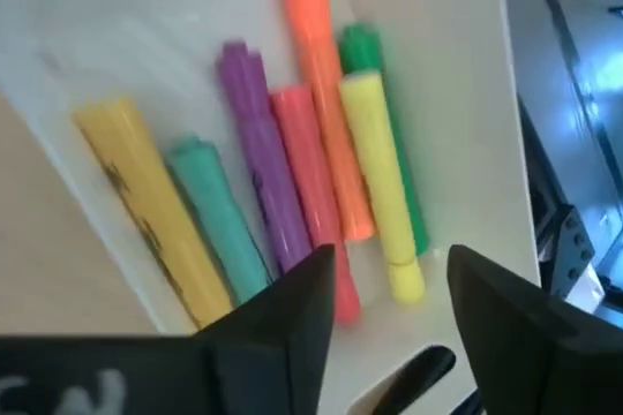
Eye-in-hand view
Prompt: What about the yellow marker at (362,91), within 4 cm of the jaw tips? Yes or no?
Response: no

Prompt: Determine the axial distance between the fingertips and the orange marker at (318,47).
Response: 7.7 cm

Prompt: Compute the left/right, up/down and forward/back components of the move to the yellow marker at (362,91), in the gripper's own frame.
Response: 0.8 cm left, 4.5 cm up, 7.2 cm forward

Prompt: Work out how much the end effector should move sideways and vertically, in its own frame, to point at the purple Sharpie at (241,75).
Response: 5.6 cm left, 5.2 cm up

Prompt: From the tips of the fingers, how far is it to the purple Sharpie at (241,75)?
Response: 9.8 cm

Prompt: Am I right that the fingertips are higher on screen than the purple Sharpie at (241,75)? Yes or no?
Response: no

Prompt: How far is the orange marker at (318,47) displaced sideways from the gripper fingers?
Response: 2.7 cm left

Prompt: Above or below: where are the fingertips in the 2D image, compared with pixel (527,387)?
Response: above

